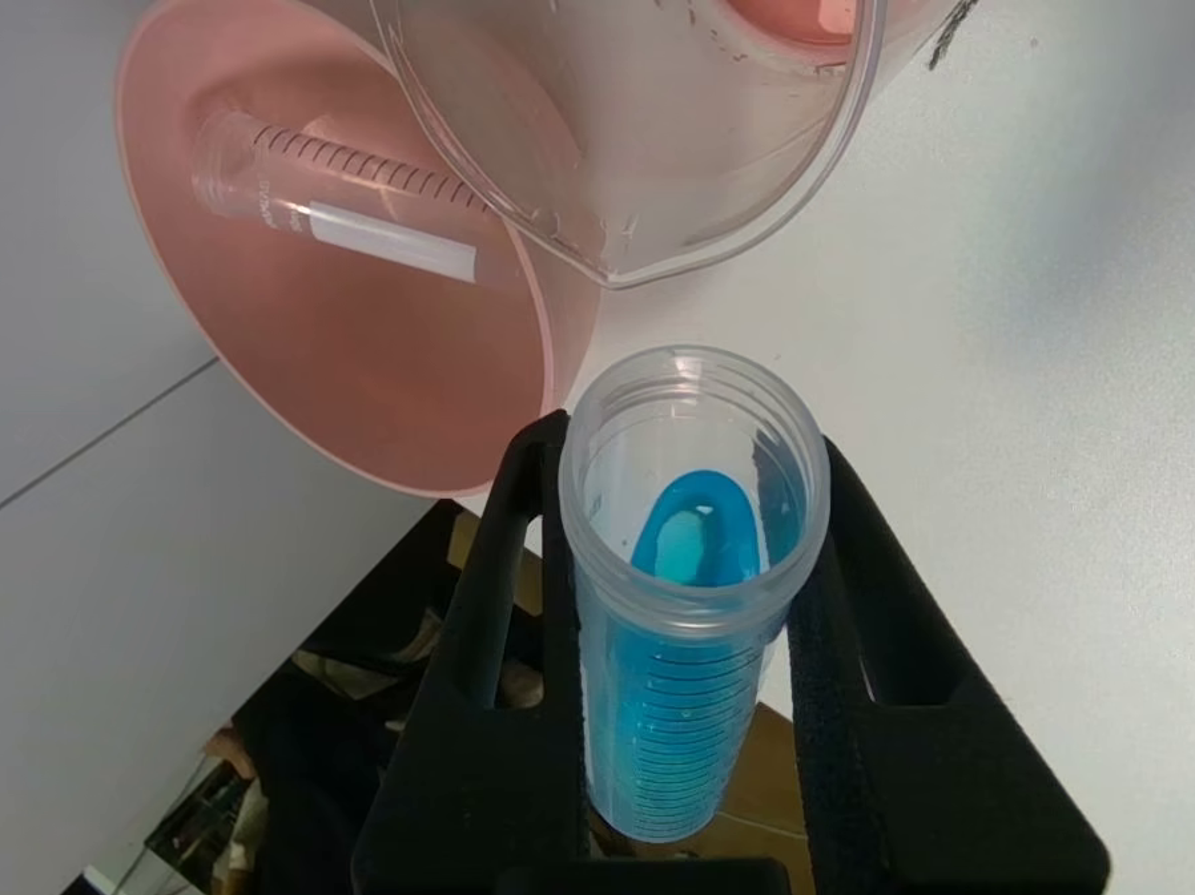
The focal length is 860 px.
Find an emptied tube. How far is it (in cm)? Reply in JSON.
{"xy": [382, 208], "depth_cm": 24.8}
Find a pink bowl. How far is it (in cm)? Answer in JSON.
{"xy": [406, 363], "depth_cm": 30.5}
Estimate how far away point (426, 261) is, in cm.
25.3
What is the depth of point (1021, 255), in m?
0.214
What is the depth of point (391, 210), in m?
0.248
